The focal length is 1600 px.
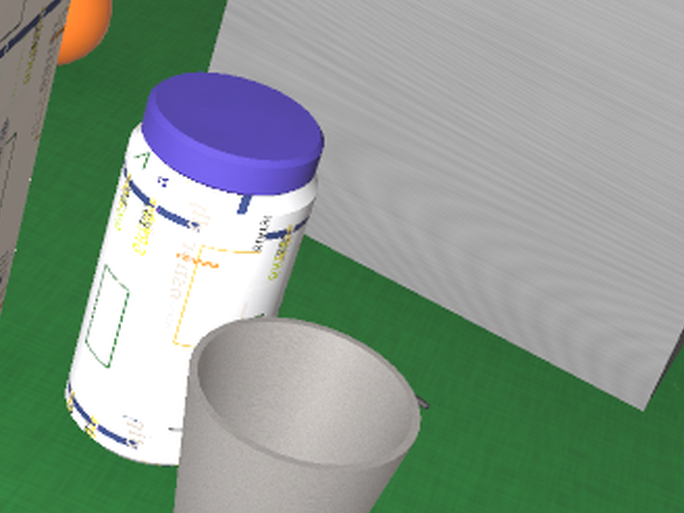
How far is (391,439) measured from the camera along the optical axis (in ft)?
1.87

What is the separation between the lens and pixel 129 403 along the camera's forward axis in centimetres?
60.1

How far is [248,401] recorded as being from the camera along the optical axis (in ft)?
1.95

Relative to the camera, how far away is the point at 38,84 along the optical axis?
59.0 cm

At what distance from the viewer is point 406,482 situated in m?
0.66

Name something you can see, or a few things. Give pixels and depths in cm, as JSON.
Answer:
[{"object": "jar", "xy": [190, 250], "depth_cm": 56.4}, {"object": "cup", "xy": [265, 501], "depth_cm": 53.1}]

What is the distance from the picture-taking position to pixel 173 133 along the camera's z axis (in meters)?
0.55

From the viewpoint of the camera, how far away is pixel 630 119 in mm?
699

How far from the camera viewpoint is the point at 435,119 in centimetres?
74.1
